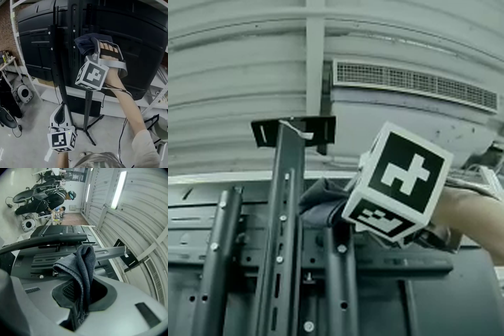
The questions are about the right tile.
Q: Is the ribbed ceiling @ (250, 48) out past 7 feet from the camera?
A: no
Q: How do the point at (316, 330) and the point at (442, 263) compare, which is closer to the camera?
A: the point at (316, 330)
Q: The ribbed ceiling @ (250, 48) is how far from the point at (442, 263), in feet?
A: 5.5 feet
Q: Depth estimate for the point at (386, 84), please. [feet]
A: 4.8 feet
